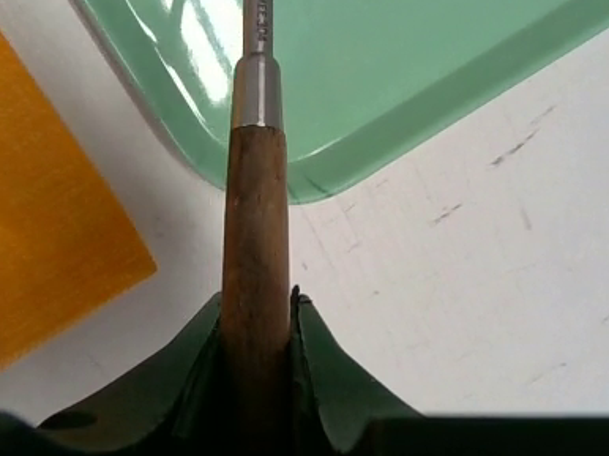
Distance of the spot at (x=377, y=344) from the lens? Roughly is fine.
258 millimeters
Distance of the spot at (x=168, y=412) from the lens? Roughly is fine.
78 millimeters
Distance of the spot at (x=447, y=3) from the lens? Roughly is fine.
219 millimeters
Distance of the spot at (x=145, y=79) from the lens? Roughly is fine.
194 millimeters
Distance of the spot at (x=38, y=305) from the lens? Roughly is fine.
203 millimeters
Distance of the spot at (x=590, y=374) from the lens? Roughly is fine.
302 millimeters
